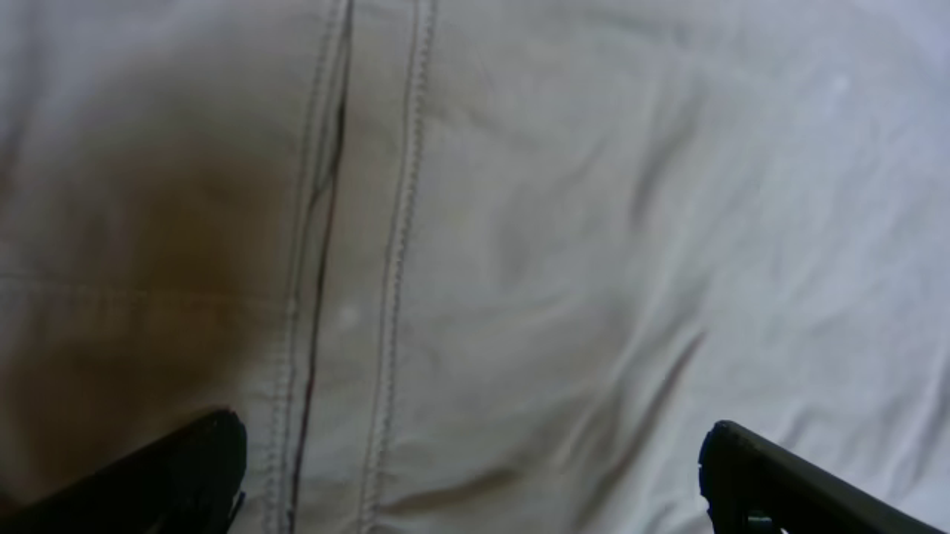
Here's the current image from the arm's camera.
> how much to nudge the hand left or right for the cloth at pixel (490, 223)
right 5 millimeters
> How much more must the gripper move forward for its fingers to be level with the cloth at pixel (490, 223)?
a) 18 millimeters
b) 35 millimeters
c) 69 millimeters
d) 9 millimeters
c
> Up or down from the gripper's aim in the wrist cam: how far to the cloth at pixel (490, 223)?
up 19 millimeters
